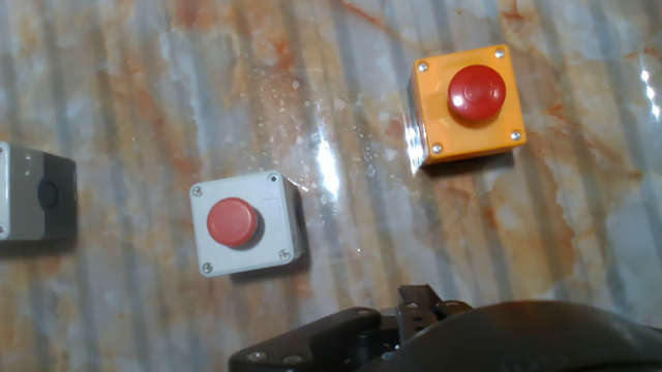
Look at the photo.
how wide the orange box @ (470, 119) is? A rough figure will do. Approx. 8 cm
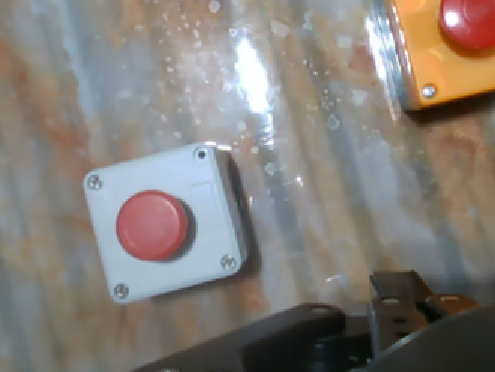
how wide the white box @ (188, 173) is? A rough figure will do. Approx. 8 cm
